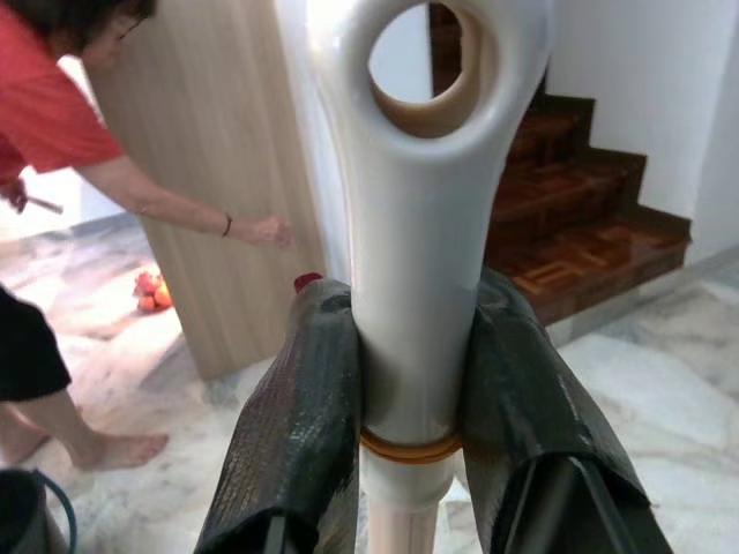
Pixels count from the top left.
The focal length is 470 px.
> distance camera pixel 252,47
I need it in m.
It's about 1.063m away.
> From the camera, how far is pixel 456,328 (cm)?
Roughly 7.4cm from the viewpoint.
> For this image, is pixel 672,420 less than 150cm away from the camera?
Yep
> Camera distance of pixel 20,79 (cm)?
The depth is 82.3cm.
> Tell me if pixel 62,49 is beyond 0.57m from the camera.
Yep
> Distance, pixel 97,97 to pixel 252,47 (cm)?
Best guess: 34.4cm.
